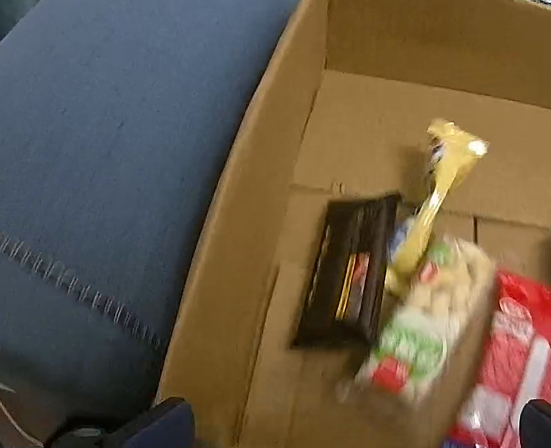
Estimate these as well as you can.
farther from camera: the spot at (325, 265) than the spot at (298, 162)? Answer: nope
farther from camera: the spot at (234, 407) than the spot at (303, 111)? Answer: nope
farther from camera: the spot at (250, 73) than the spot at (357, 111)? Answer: nope
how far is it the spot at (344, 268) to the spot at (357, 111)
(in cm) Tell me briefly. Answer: Somewhere around 15.8 cm.
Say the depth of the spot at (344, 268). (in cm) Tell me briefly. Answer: 29.2 cm or so.
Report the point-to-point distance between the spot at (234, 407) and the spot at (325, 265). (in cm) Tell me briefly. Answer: Around 10.0 cm.
